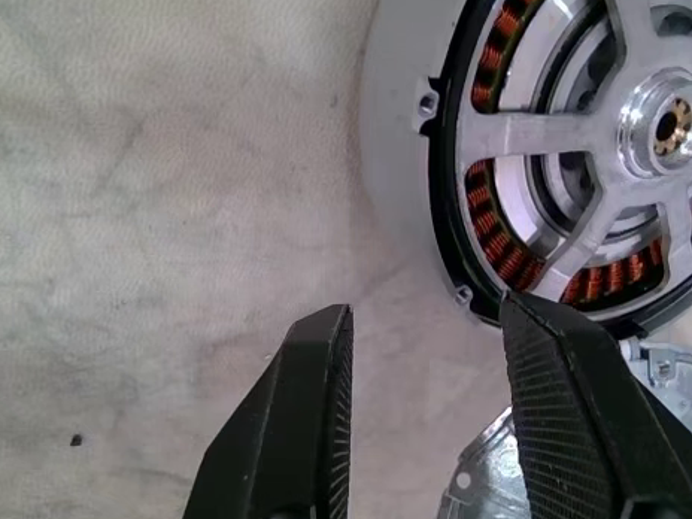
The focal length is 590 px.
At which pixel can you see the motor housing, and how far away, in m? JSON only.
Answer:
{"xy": [419, 145], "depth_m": 0.107}

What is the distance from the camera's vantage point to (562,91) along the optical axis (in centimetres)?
11.4

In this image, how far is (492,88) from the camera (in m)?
0.108

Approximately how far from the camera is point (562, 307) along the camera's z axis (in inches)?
3.50

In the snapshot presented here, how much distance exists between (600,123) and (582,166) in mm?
13

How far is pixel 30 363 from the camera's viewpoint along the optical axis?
0.110 meters

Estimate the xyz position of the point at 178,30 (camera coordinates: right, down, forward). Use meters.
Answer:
(-0.027, -0.038, 0.099)

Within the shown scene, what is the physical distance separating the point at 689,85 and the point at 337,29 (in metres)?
0.068

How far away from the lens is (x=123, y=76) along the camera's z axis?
98 mm

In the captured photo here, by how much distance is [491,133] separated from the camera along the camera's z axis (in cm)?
10.9

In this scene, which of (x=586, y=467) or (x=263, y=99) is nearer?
(x=586, y=467)

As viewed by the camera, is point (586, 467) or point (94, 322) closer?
point (586, 467)

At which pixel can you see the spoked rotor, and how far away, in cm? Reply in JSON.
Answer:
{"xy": [673, 123], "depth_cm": 11.5}

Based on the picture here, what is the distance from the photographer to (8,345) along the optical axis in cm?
10.7

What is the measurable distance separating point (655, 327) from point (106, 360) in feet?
0.426

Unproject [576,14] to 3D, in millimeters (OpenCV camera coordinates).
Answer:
(43, -46, 108)

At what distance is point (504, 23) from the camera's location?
10.5 centimetres

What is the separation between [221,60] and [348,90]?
2.3 centimetres
